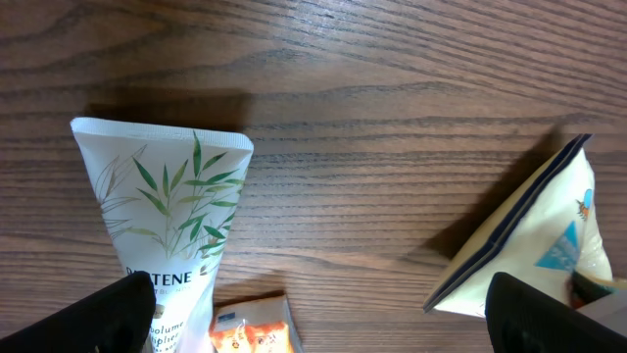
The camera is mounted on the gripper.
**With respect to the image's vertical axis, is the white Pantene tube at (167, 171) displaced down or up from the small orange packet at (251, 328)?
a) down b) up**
b) up

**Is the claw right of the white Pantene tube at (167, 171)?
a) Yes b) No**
a) Yes

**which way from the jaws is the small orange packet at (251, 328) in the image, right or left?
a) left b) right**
a) left

